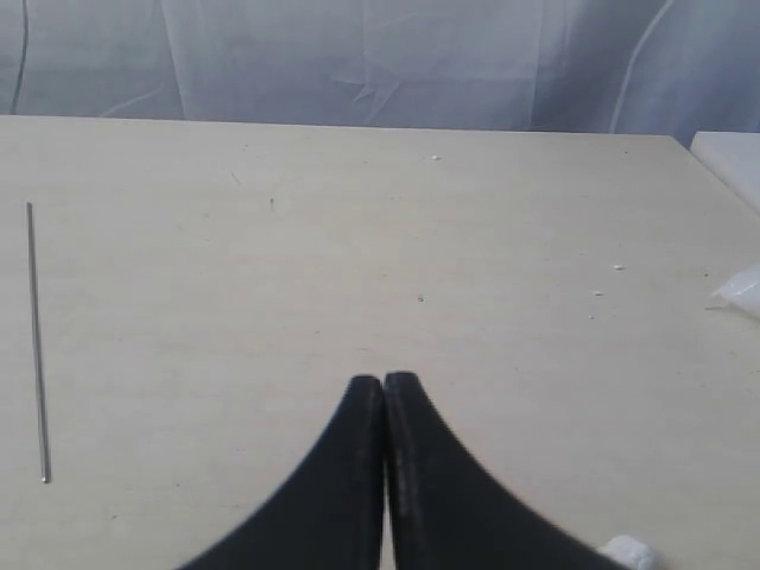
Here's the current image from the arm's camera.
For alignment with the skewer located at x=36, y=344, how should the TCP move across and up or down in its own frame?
Go 21.0 centimetres left and 10.2 centimetres down.

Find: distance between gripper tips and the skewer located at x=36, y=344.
Looks like 32.4 centimetres.

